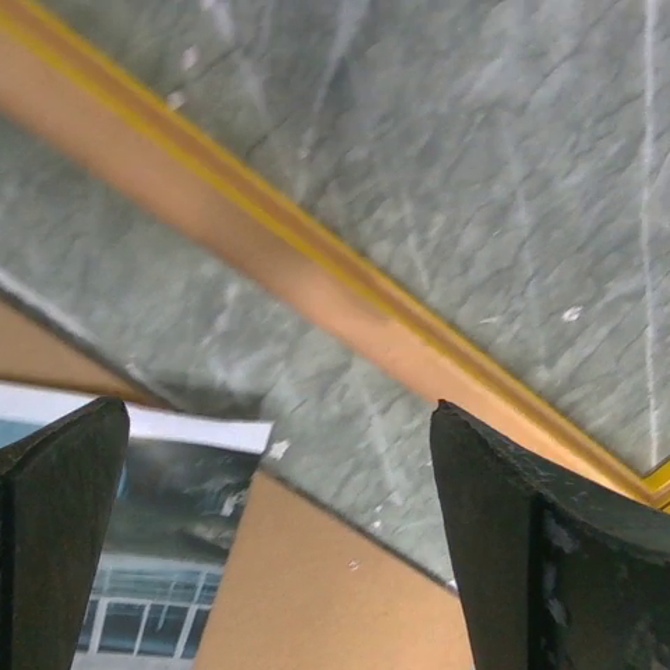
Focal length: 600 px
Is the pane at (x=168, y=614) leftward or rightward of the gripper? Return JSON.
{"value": "left"}

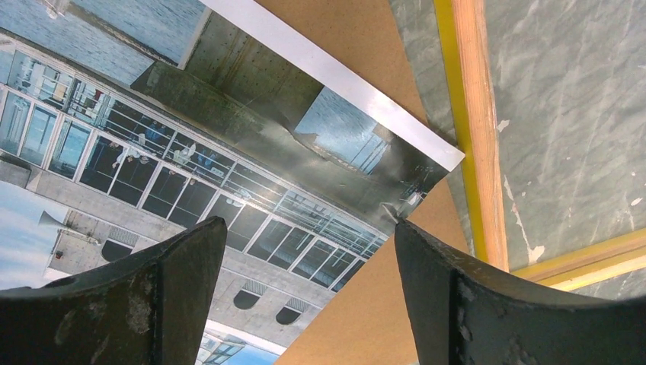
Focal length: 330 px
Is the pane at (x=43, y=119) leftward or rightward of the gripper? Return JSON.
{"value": "left"}

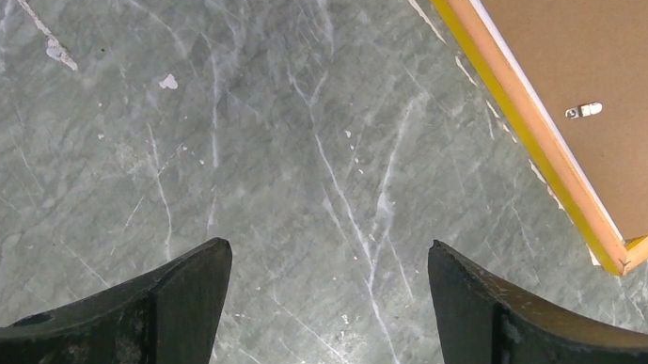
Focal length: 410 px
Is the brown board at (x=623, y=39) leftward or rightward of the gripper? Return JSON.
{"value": "right"}

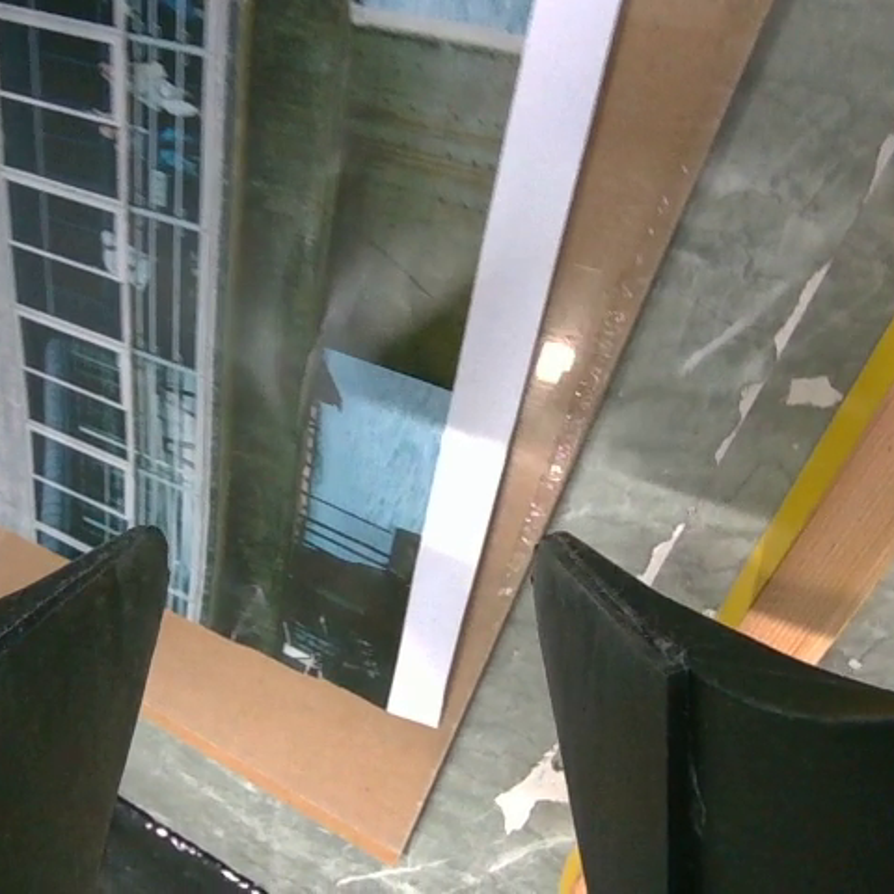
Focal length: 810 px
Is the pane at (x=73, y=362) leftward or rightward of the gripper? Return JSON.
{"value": "left"}

